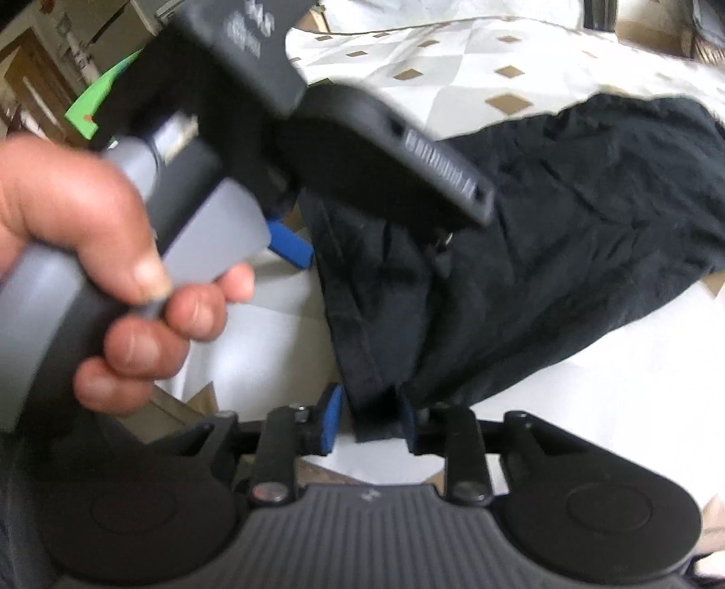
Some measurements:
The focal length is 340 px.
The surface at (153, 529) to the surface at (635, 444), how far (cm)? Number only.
20.4
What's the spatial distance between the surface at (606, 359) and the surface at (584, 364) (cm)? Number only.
1.6
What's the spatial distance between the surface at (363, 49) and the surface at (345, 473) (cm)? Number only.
83.4
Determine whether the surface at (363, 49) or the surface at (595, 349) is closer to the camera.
surface at (595, 349)
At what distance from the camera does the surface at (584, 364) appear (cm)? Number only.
15.9
